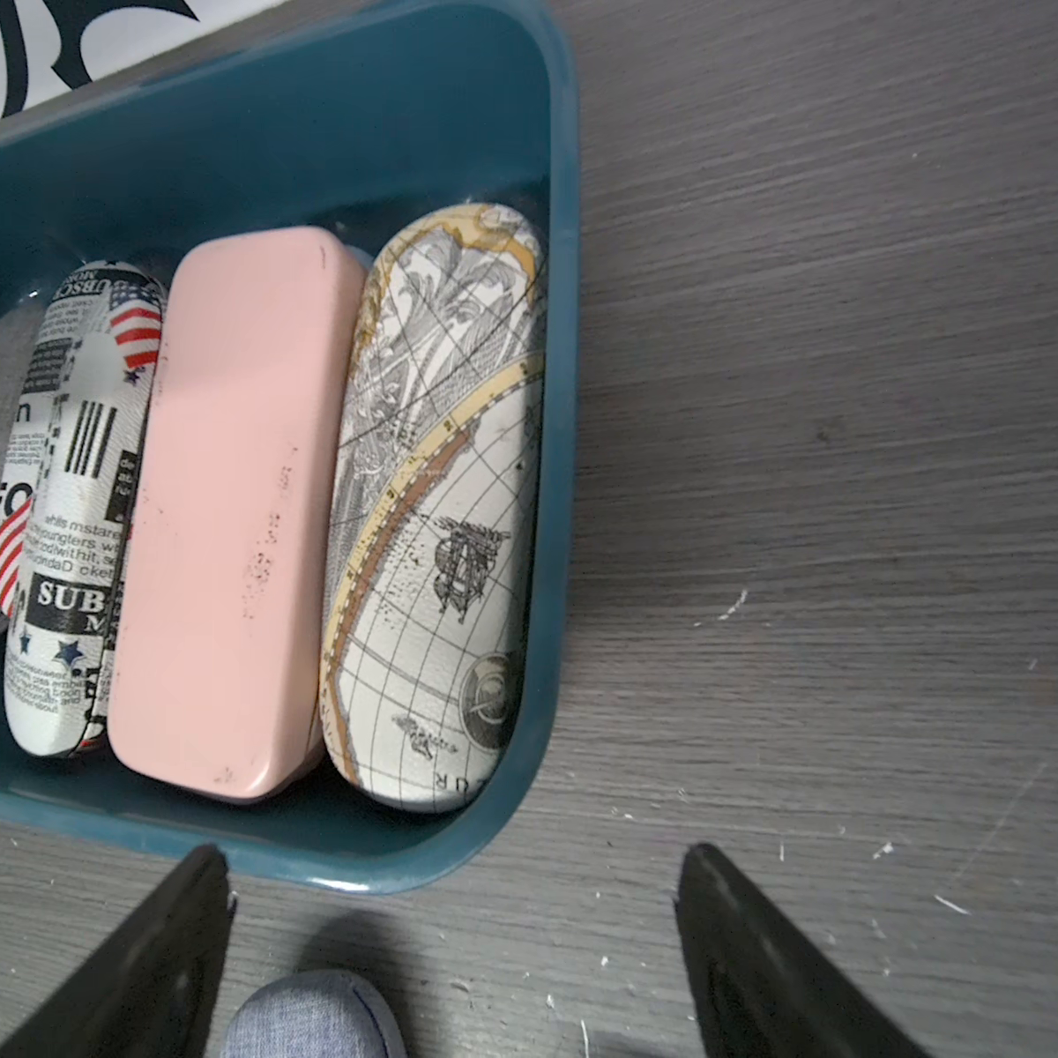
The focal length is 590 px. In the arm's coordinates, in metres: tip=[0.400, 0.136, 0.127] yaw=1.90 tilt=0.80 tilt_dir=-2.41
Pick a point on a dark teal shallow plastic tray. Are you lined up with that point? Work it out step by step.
Dark teal shallow plastic tray: pixel (409, 108)
Going straight down, the gripper lands at: (593, 787)
Error right in the picture ~ -0.045 m
Error up in the picture ~ 0.218 m
Picture right, in the arm's axes = (cos(yaw), sin(yaw)) = (cos(1.90), sin(1.90)) = (-0.323, 0.946)
Picture up, in the arm's axes = (-sin(yaw), cos(yaw)) = (-0.946, -0.323)
Move = error right * picture right + error up * picture up = -0.045 * (-0.323, 0.946) + 0.218 * (-0.946, -0.323) = (-0.192, -0.113) m
Goal = tip + move = (0.400, 0.136) + (-0.192, -0.113) = (0.208, 0.023) m
Distance to move = sqrt((-0.192)**2 + (-0.113)**2) = 0.223 m
Lined up (within 0.02 m)? 0.223 >= 0.02, so no
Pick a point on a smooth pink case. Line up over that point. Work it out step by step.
Smooth pink case: pixel (221, 619)
Going straight down, the gripper lands at: (593, 787)
Error right in the picture ~ -0.093 m
Error up in the picture ~ 0.047 m
Picture right, in the arm's axes = (cos(yaw), sin(yaw)) = (cos(1.90), sin(1.90)) = (-0.323, 0.946)
Picture up, in the arm's axes = (-sin(yaw), cos(yaw)) = (-0.946, -0.323)
Move = error right * picture right + error up * picture up = -0.093 * (-0.323, 0.946) + 0.047 * (-0.946, -0.323) = (-0.014, -0.103) m
Goal = tip + move = (0.400, 0.136) + (-0.014, -0.103) = (0.386, 0.033) m
Distance to move = sqrt((-0.014)**2 + (-0.103)**2) = 0.104 m
Lined up before the move (within 0.02 m)? 0.104 >= 0.02, so no
